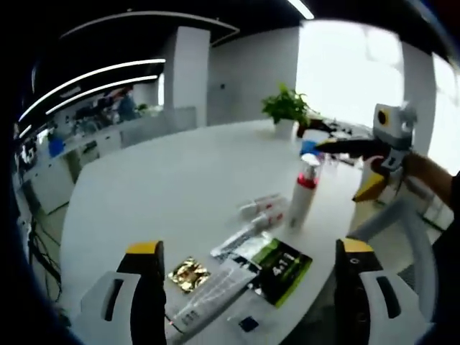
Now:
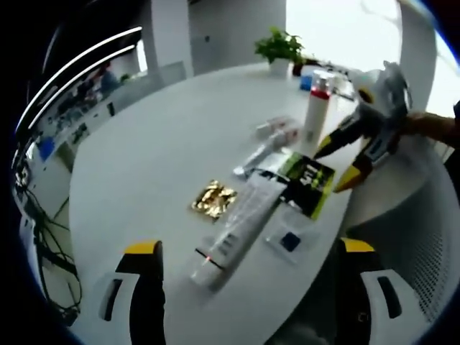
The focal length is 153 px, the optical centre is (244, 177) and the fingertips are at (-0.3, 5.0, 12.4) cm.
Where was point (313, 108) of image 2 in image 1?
[297, 197]
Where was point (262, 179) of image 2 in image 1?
[235, 265]
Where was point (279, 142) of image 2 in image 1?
[262, 225]
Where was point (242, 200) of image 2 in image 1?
[210, 284]
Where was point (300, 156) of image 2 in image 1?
[279, 243]
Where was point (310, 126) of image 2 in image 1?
[295, 212]
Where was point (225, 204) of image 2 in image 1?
[197, 281]
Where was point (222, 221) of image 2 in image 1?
[189, 298]
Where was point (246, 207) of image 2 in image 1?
[213, 291]
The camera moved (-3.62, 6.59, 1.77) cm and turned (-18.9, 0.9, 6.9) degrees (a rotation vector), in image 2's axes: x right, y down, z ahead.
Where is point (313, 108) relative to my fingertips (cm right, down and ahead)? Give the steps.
Same point in image 1: (297, 197)
Lens distortion: too large to triangulate
Depth ≈ 24.6 cm
Right of the camera ≈ 12.8 cm
Down from the camera ≈ -12.8 cm
Offset = (right, down, depth) - fingertips = (12.8, -12.8, 24.6) - (-0.3, 5.0, 12.4) = (13.1, -17.8, 12.2) cm
Would the fingertips close on that exact spot? no
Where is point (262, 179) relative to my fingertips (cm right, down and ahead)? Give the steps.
Same point in image 1: (235, 265)
Lens distortion: too large to triangulate
Depth ≈ 24.9 cm
Right of the camera = (x - centre x) * depth / focal length = (262 - 244) * 24.9 / 153 = 2.9 cm
Down from the camera = (y - centre y) * depth / focal length = (179 - 177) * 24.9 / 153 = 0.3 cm
Offset = (right, down, depth) - fingertips = (2.9, 0.3, 24.9) - (-0.3, 5.0, 12.4) = (3.2, -4.7, 12.5) cm
Would the fingertips close on that exact spot? no
